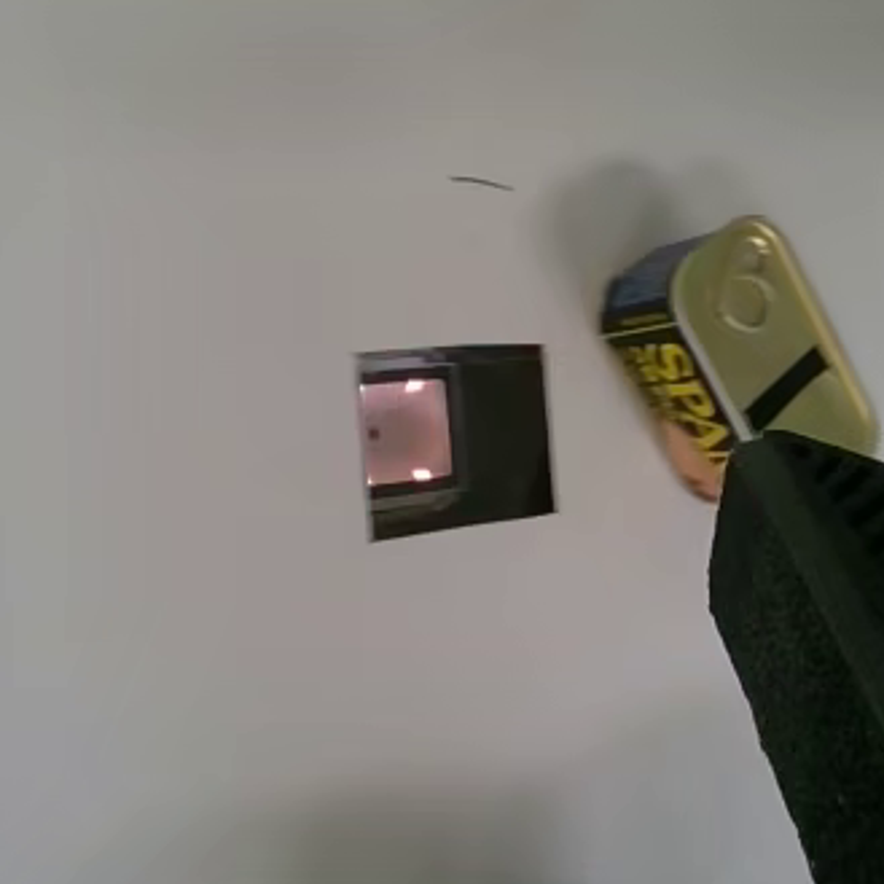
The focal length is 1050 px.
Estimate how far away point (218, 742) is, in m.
0.313
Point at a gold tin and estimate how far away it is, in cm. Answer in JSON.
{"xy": [716, 326], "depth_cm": 34.4}
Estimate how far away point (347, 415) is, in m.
0.337
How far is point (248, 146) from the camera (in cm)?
32.8
